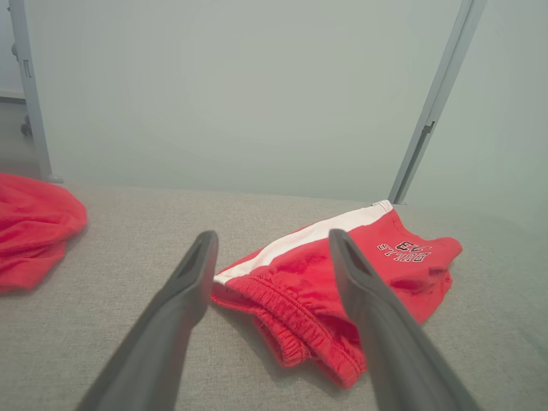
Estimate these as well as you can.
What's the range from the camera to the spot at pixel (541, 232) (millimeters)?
1093 mm
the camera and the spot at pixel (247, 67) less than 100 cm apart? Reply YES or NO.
YES
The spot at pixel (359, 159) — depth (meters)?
0.808 m
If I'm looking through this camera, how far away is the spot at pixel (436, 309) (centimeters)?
27.6 cm
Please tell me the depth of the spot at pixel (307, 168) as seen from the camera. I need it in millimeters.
792 mm
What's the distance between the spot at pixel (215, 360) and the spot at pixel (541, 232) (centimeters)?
144.5 cm
